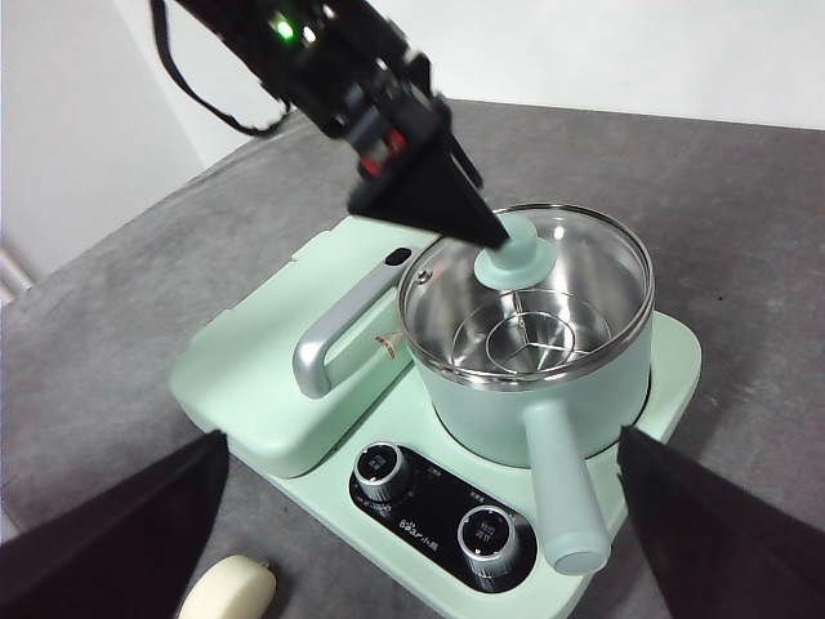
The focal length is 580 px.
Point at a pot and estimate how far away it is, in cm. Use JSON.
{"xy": [503, 393], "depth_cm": 31.7}
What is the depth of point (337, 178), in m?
0.826
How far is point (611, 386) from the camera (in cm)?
32.7
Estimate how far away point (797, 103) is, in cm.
62.9
